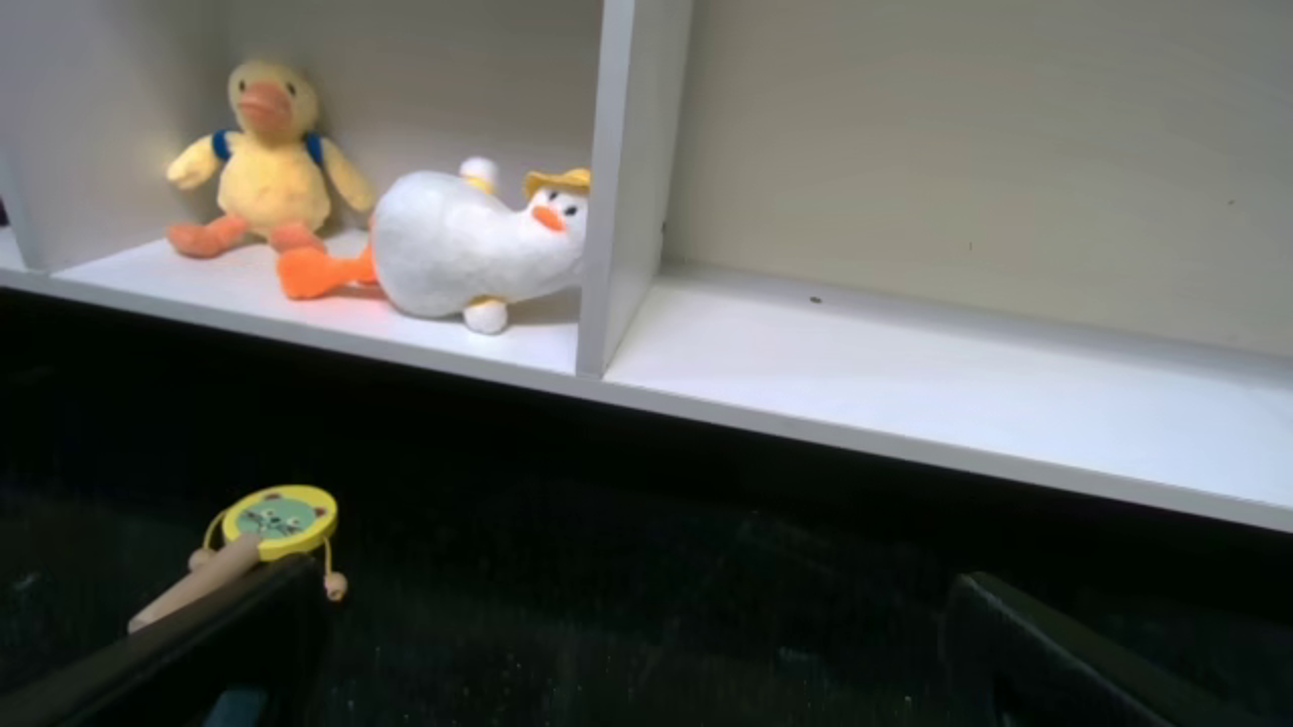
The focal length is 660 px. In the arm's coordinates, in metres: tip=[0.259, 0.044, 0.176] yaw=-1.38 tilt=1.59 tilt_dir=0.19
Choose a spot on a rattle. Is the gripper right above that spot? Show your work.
Rattle: at (255, 536)
Going straight down, the gripper lands: below the image
Offset right in the image: about -0.168 m
Offset up in the image: about 0.155 m
Image right, in the arm's axes = (cos(yaw), sin(yaw)) = (cos(-1.38), sin(-1.38)) = (0.190, -0.982)
Image up, in the arm's axes = (-sin(yaw), cos(yaw)) = (0.982, 0.190)
Move = offset right * image right + offset up * image up = -0.168 * (0.190, -0.982) + 0.155 * (0.982, 0.190) = (0.120, 0.194) m
New position = tip + move = (0.259, 0.044) + (0.120, 0.194) = (0.379, 0.238) m
Length of the move = sqrt(0.120^2 + 0.194^2) = 0.228 m
Lined up (within 0.02 m)? 0.228 >= 0.02, so no
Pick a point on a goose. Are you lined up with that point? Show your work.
Goose: at (475, 241)
Going straight down, the gripper lands: below the image
Offset right in the image: about -0.086 m
Offset up in the image: about 0.250 m
Image right, in the arm's axes = (cos(yaw), sin(yaw)) = (cos(-1.38), sin(-1.38)) = (0.190, -0.982)
Image up, in the arm's axes = (-sin(yaw), cos(yaw)) = (0.982, 0.190)
Move = offset right * image right + offset up * image up = -0.086 * (0.190, -0.982) + 0.250 * (0.982, 0.190) = (0.229, 0.132) m
New position = tip + move = (0.259, 0.044) + (0.229, 0.132) = (0.488, 0.176) m
Length of the move = sqrt(0.229^2 + 0.132^2) = 0.264 m
Lined up (within 0.02 m)? 0.264 >= 0.02, so no
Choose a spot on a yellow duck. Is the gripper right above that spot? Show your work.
Yellow duck: at (255, 150)
Going straight down, the gripper lands: below the image
Offset right in the image: about -0.257 m
Offset up in the image: about 0.366 m
Image right, in the arm's axes = (cos(yaw), sin(yaw)) = (cos(-1.38), sin(-1.38)) = (0.190, -0.982)
Image up, in the arm's axes = (-sin(yaw), cos(yaw)) = (0.982, 0.190)
Move = offset right * image right + offset up * image up = -0.257 * (0.190, -0.982) + 0.366 * (0.982, 0.190) = (0.311, 0.322) m
New position = tip + move = (0.259, 0.044) + (0.311, 0.322) = (0.570, 0.366) m
Length of the move = sqrt(0.311^2 + 0.322^2) = 0.448 m
Lined up (within 0.02 m)? 0.448 >= 0.02, so no
